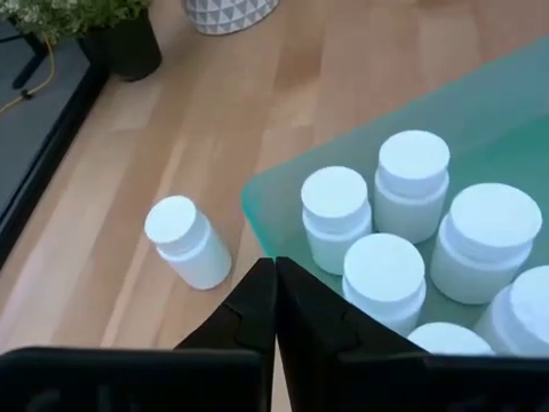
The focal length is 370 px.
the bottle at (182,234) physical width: 36 millimeters
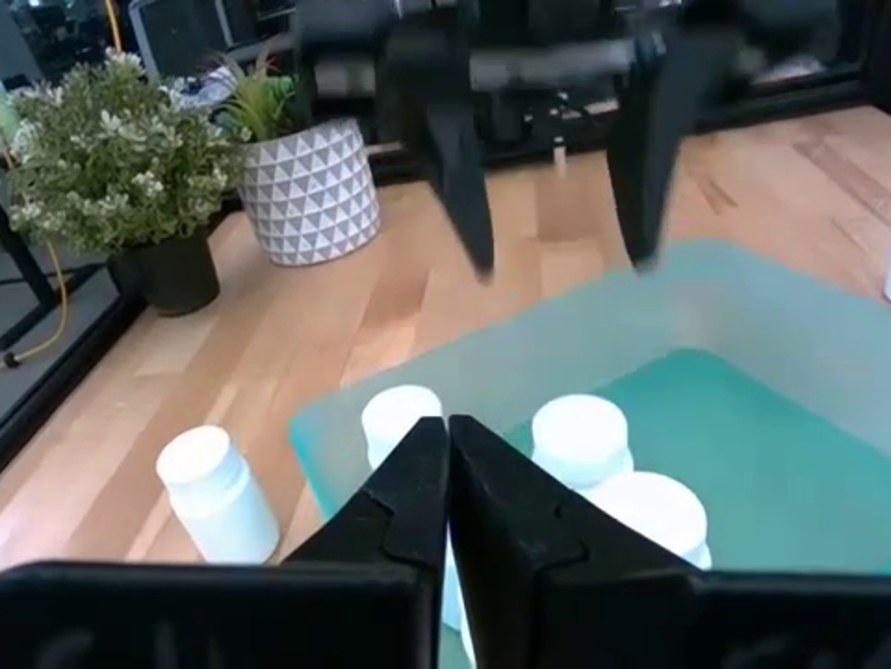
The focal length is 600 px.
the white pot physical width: 119 millimeters
